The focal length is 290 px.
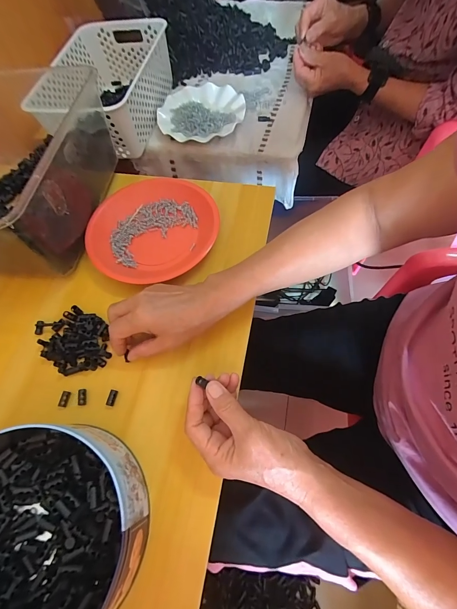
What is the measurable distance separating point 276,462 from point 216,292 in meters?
0.176

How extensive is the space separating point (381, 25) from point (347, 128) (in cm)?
20.1

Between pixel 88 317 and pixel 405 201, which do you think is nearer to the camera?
pixel 405 201

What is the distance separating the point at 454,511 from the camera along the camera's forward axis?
0.309 m

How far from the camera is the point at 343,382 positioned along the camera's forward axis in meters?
0.486

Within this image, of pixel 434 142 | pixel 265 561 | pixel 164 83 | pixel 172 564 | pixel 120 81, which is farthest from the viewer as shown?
pixel 120 81

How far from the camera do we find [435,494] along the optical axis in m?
0.325

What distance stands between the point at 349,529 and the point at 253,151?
23.11 inches

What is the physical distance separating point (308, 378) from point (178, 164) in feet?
1.674

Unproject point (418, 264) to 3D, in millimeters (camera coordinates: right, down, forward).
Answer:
(305, -65, 473)

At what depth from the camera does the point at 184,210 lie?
1.544 ft

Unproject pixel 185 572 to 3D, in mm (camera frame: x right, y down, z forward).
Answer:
(-40, 250, 274)

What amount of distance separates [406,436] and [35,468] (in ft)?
1.379

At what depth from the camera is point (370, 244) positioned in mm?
349

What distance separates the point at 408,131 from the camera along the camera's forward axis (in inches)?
24.01

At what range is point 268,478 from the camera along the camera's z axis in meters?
0.260

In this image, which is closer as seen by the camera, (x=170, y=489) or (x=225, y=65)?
(x=170, y=489)

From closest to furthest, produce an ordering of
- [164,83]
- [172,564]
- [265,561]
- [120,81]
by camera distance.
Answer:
[172,564] < [265,561] < [164,83] < [120,81]

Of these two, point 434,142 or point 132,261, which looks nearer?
point 132,261

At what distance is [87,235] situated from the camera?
43.2 centimetres

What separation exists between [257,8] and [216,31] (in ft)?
0.621

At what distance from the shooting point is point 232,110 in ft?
2.010

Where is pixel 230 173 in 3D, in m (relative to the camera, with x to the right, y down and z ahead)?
(0.005, -0.279, 0.626)
